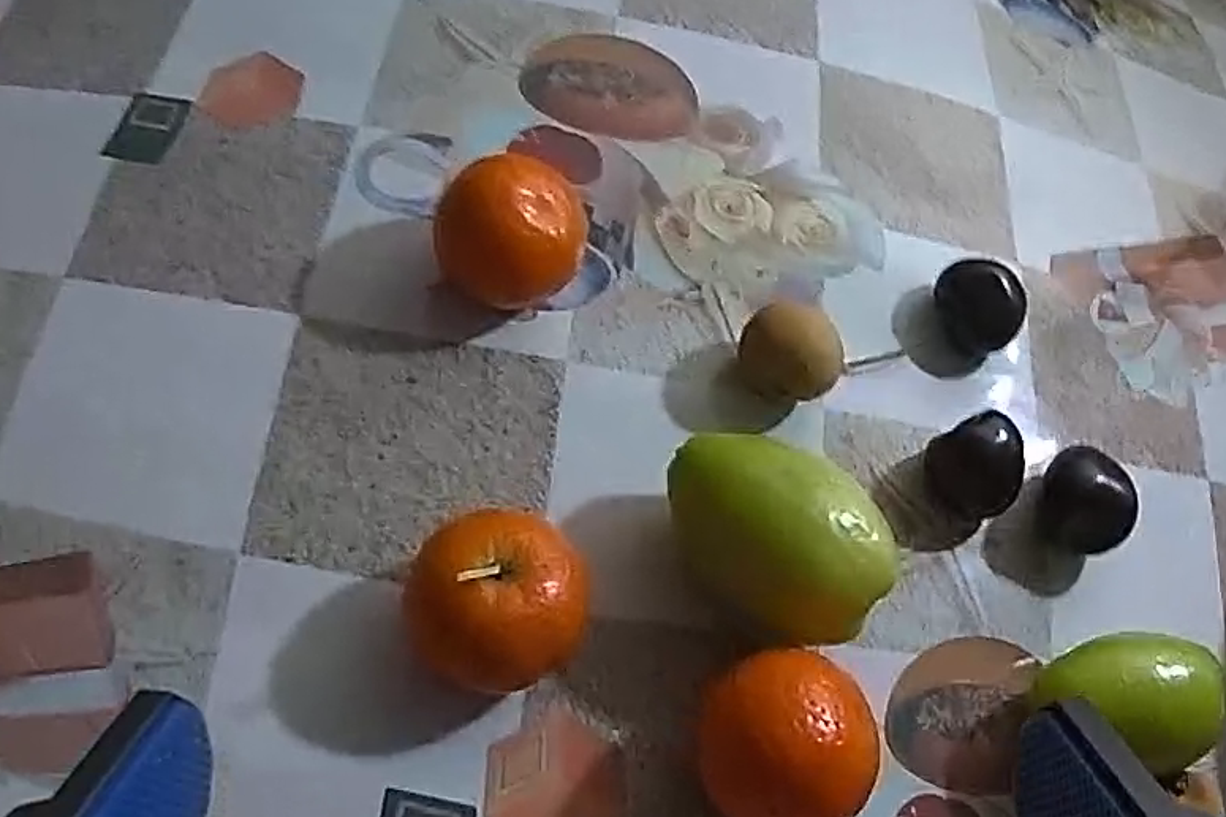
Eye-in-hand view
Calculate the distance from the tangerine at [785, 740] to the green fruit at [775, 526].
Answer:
4.3 cm
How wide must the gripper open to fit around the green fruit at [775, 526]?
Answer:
Around 3.7 cm across.
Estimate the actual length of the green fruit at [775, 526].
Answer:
around 5.2 cm
